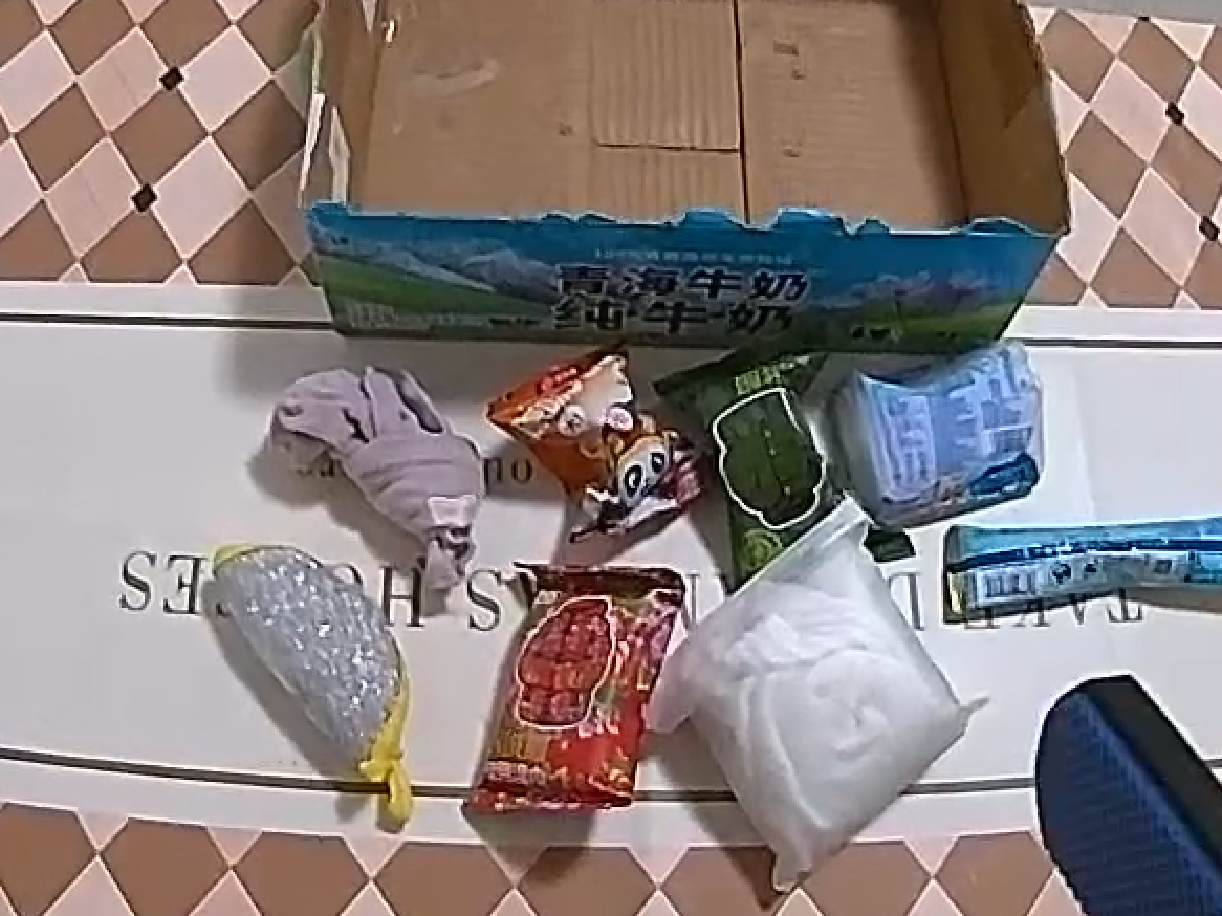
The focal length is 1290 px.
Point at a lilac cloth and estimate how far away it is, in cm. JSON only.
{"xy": [382, 458], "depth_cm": 59.3}
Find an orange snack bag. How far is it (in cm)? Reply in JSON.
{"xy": [604, 447], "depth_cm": 58.3}
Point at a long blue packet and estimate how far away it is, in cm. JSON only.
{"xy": [1103, 566], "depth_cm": 58.3}
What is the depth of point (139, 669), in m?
0.579
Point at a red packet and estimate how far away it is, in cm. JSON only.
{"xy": [575, 684], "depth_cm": 53.0}
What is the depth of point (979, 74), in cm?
66.4
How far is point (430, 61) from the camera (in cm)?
73.3
